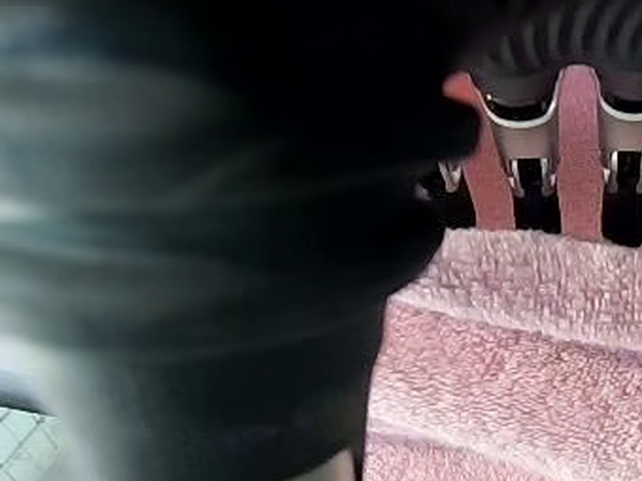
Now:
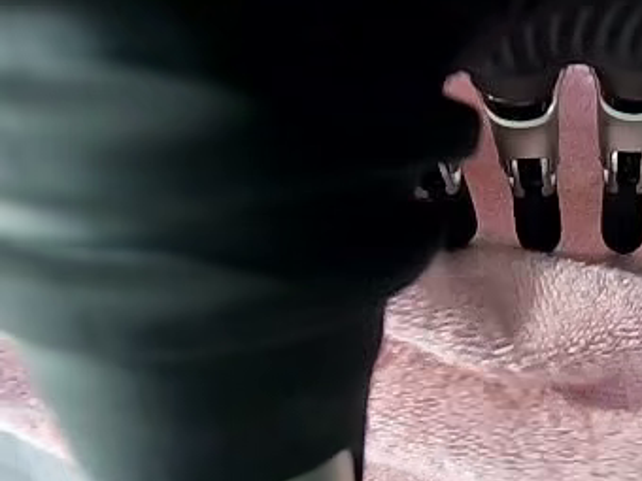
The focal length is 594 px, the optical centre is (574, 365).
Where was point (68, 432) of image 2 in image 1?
on the gripper
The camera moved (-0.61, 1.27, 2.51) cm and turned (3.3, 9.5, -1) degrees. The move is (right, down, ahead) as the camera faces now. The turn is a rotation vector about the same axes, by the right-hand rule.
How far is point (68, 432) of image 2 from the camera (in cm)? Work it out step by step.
Match in image 1: it moves with the camera, so can't triangulate
Depth ≈ 6.1 cm
